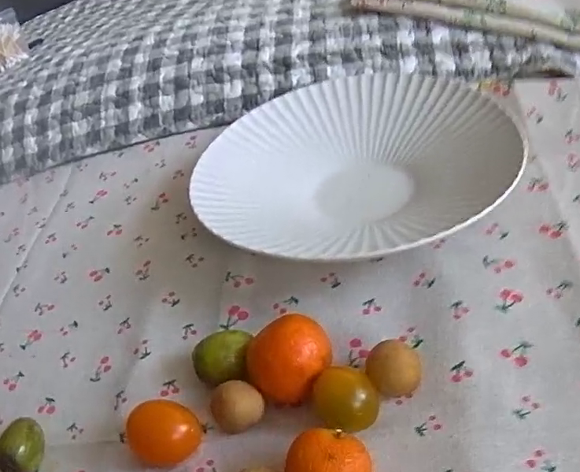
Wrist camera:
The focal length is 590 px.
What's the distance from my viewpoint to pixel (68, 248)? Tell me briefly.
It's about 17.7 in away.
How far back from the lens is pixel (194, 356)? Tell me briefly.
Roughly 11.8 in.
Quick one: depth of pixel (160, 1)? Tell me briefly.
About 30.3 in.
